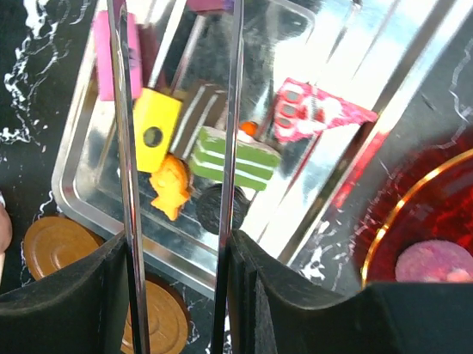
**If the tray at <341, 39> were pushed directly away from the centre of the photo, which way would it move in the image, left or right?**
Right

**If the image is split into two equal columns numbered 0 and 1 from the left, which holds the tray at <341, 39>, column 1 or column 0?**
Column 1

